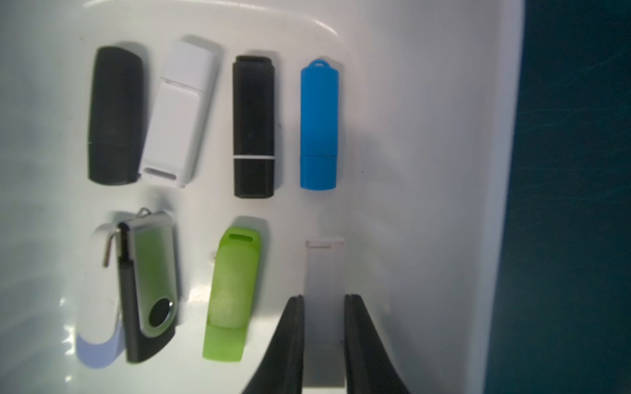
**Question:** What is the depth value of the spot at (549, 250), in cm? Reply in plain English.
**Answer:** Measured from the camera, the spot at (549, 250) is 13.2 cm away.

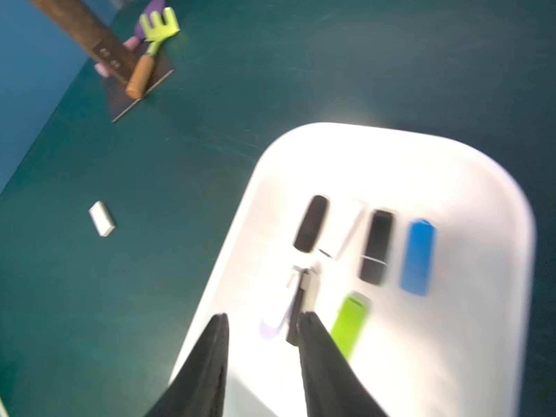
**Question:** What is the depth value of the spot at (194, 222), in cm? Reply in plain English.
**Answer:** Measured from the camera, the spot at (194, 222) is 27.4 cm away.

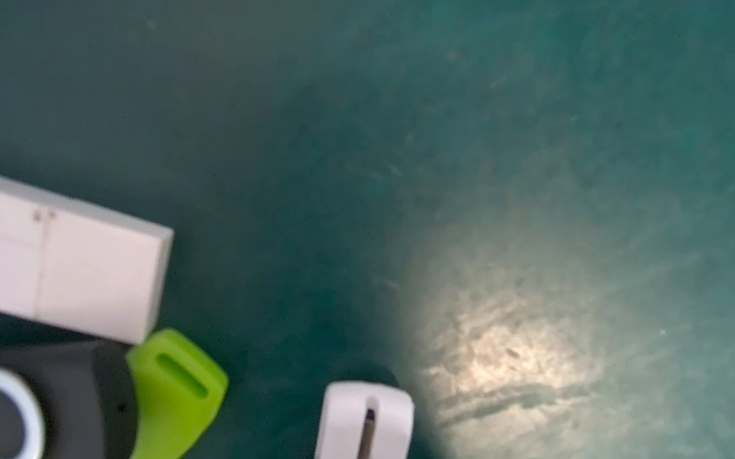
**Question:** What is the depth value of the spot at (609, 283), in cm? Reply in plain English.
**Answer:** Measured from the camera, the spot at (609, 283) is 8.3 cm away.

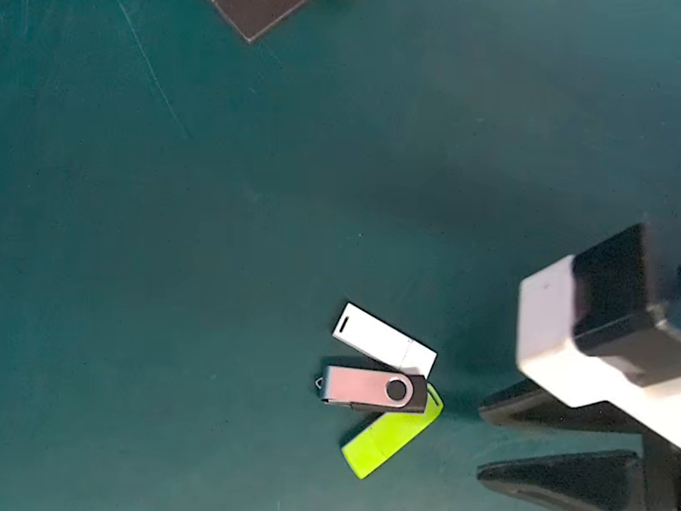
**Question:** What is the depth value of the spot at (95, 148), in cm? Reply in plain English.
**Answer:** Measured from the camera, the spot at (95, 148) is 30.6 cm away.

